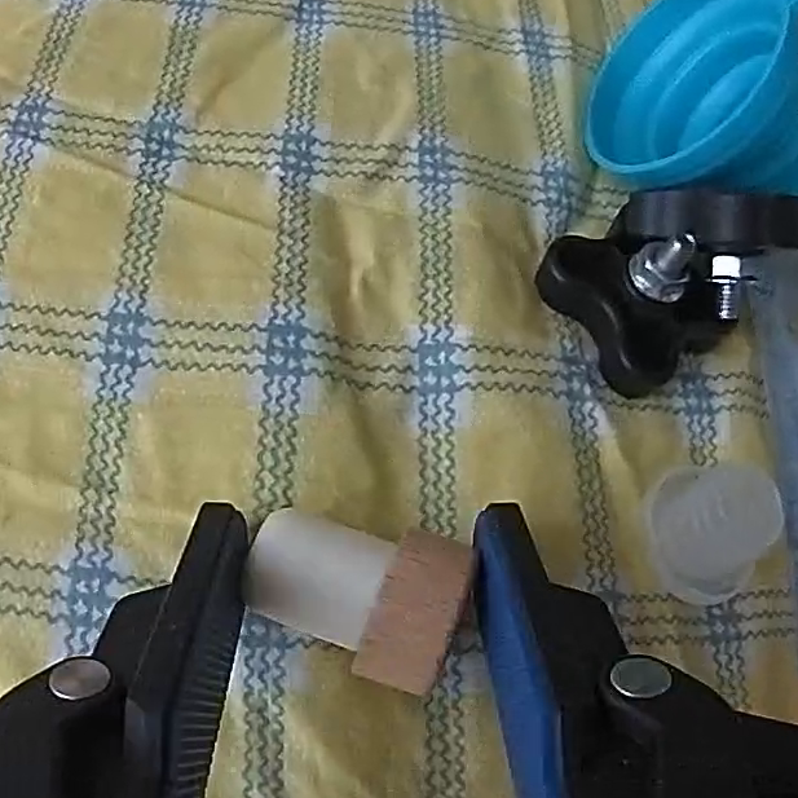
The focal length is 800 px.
> Estimate the small cork stopper seen at (423, 594)'s real width, not how big it looks in the image. In millimetres, please. Just the number.
12
> What is the depth value of the small cork stopper seen at (423, 594)? In millimetres, please. Just the number.
108
